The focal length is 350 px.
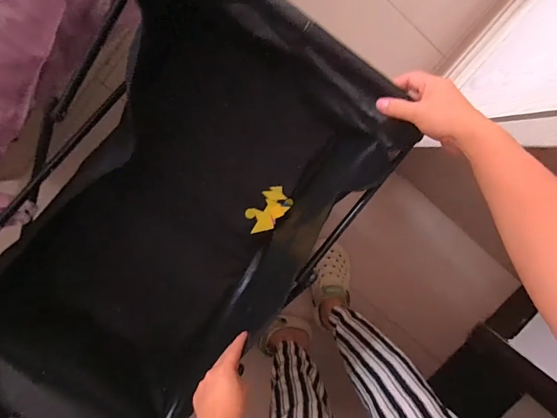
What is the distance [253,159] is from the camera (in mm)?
722

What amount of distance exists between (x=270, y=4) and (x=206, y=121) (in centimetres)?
30.0

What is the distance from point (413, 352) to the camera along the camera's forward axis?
3.345 feet

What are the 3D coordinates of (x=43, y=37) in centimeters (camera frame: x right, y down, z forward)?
(-32.0, -23.3, 46.7)

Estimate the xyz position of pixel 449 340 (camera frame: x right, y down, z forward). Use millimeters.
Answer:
(487, 374, 1019)

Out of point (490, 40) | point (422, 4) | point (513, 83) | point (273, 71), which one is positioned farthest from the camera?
point (422, 4)

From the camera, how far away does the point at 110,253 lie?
2.060ft

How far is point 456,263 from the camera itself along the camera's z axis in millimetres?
972

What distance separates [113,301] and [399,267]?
0.735 m

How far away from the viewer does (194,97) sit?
64.9 cm

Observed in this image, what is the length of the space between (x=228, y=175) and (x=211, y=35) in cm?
25.7

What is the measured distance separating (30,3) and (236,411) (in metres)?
0.569

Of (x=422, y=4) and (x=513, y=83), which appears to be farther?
(x=422, y=4)

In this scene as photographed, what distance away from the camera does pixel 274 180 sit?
73.3cm

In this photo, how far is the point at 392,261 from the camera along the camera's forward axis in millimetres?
992

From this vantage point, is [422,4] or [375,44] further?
[422,4]

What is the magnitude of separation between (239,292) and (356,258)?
1.352 feet

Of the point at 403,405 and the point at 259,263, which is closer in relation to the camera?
the point at 403,405

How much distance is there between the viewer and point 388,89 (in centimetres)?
42.8

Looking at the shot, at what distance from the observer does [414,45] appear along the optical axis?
913mm

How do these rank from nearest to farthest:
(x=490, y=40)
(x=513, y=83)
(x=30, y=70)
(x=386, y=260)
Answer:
(x=30, y=70)
(x=513, y=83)
(x=490, y=40)
(x=386, y=260)

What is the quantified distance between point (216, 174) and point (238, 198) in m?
0.067

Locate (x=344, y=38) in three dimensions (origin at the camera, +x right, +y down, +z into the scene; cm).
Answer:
(20.0, -52.1, 108.1)
